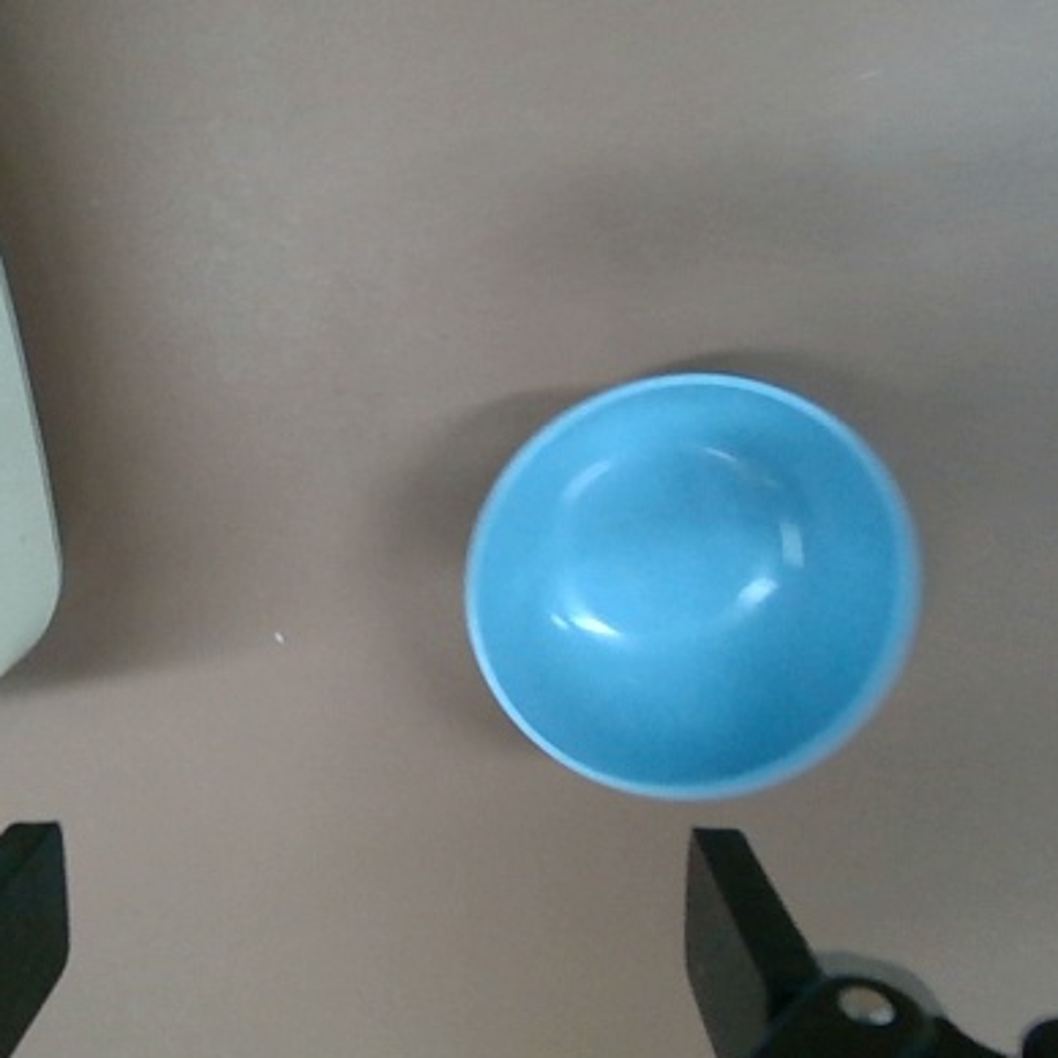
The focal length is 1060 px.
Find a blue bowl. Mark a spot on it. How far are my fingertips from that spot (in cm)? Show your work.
Where the fingertips would meet: pixel (375, 891), depth ≈ 16.4 cm
Blue bowl: pixel (691, 595), depth ≈ 35.9 cm
Forward = object depth − fingertip depth = 35.9 − 16.4 = 19.5 cm
Right of the fingertips ≈ 9.5 cm
Down from the fingertips ≈ -2.7 cm
Total distance = √(forward² + right² + down²) = √(19.5² + 9.5² + (-2.7)²) = 21.9 cm
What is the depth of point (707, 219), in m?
0.347
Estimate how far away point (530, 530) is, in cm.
34.4
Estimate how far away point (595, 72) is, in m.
0.338
